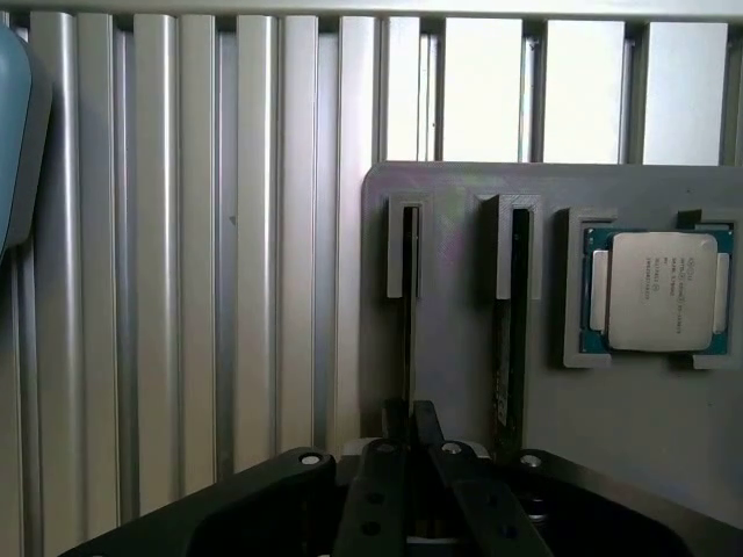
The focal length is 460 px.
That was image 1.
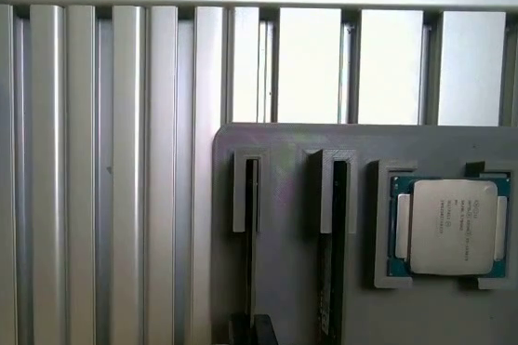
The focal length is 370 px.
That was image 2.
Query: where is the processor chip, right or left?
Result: Right.
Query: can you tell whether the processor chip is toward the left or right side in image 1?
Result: Right.
